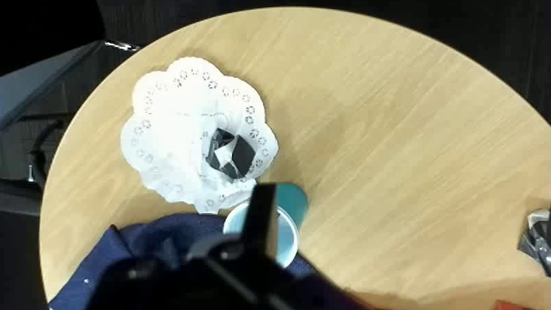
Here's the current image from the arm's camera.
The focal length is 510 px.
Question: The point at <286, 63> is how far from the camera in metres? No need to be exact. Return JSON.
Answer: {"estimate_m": 0.7}

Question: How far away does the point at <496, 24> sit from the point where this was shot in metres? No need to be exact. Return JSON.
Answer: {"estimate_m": 1.3}

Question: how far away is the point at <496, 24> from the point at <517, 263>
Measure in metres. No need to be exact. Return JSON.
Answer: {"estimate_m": 0.8}

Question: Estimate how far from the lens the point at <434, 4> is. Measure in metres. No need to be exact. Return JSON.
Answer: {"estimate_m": 1.3}

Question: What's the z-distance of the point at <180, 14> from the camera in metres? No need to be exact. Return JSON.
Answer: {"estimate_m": 1.5}

